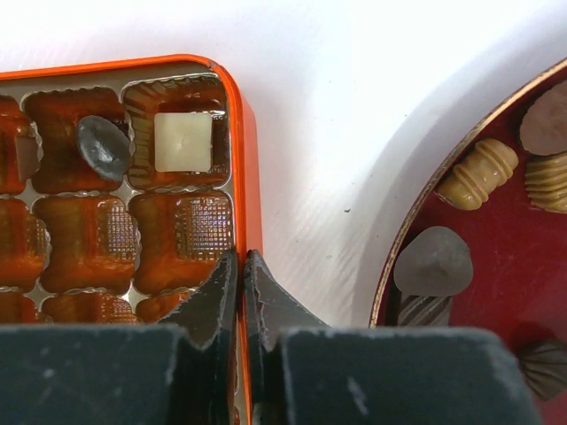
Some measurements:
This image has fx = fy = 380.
### Give the depth of the cream square chocolate seen at 182,141 relative to the camera. No need to be exact.
about 16 cm

### Give the depth of the spot at 34,314 relative to the camera. No need to be exact.
about 17 cm

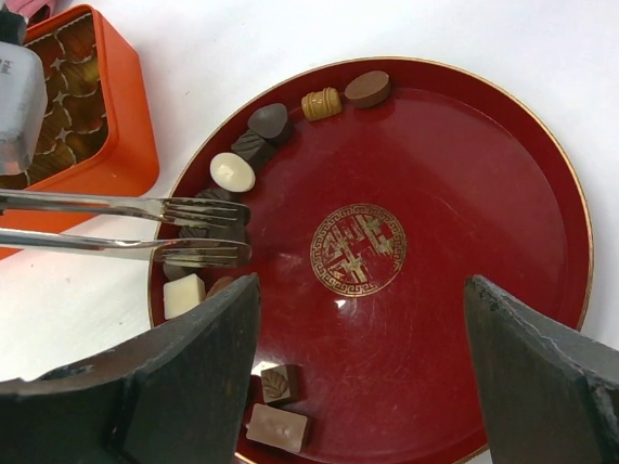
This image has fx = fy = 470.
### Give the depth of the spot at 589,438 relative to the camera. No need to be exact.
about 6 cm

### Give the depth of the spot at 191,228 relative to the camera. No need to be exact.
about 36 cm

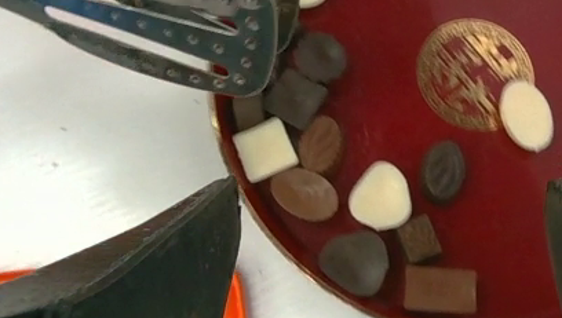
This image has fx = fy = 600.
### Give the depth of the spot at 515,91 relative to the camera. No need to be exact.
about 32 cm

### Give the depth of the spot at 532,280 relative to the camera. No need to be exact.
about 30 cm

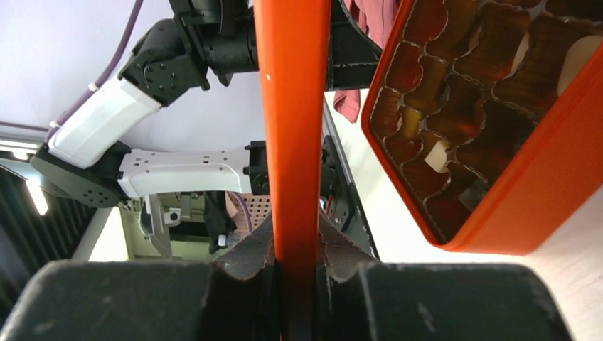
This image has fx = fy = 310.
### Give the depth of the orange lid seen at 291,106 relative to the camera. No need to be exact.
about 5 cm

### Give the depth of the chocolate seen at 438,155 relative to the camera. No need to be exact.
about 23 cm

